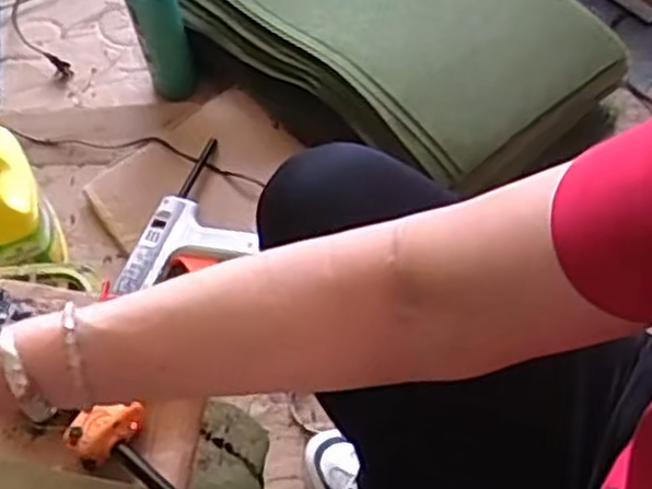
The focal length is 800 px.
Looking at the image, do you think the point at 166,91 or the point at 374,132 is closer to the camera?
the point at 374,132

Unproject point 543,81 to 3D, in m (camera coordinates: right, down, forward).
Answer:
(0.265, -0.200, 0.978)

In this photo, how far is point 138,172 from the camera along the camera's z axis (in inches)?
41.50

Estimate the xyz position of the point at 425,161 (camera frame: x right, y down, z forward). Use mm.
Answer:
(114, -97, 924)

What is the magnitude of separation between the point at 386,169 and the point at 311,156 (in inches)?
2.26

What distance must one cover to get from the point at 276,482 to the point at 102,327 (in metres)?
0.52

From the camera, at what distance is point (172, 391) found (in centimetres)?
41.0

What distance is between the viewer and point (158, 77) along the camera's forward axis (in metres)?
1.12

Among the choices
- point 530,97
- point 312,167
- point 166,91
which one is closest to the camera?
point 312,167

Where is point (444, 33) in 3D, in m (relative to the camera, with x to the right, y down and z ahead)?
(0.149, -0.266, 1.002)

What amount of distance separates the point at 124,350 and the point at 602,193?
9.17 inches

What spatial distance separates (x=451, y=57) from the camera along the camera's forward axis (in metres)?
0.99

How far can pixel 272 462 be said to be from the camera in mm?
873

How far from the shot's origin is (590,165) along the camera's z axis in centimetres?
32.3

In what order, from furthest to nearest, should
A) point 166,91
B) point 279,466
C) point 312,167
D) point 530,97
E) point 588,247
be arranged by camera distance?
1. point 166,91
2. point 530,97
3. point 279,466
4. point 312,167
5. point 588,247

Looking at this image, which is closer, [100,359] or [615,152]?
[615,152]

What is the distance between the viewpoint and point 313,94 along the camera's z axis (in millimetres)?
999

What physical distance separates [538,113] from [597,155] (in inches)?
26.23

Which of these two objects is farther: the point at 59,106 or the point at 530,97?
the point at 59,106

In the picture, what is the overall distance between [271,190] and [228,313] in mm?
217

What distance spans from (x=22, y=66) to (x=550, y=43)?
29.80 inches

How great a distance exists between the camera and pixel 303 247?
0.41 meters

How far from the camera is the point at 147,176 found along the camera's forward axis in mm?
1052
